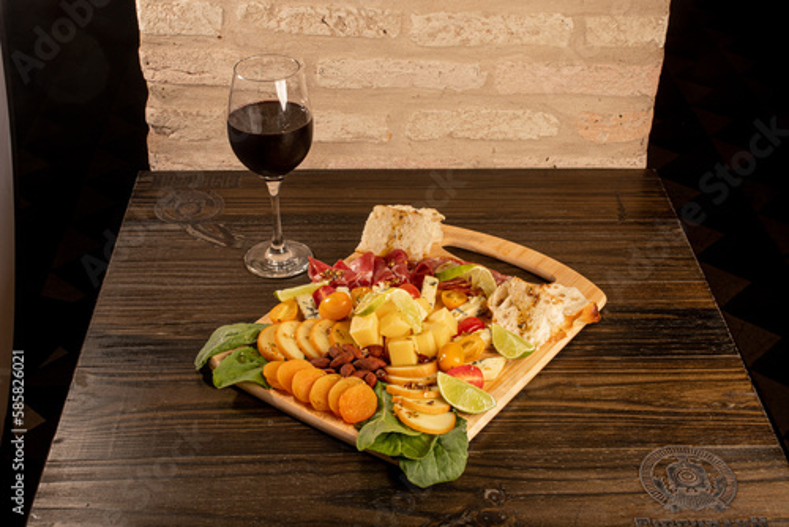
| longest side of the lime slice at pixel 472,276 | 5.5 centimetres |
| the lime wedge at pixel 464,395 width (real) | 2.4 centimetres |
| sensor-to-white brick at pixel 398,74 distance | 139.9 centimetres |
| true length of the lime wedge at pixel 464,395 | 4.8 centimetres |
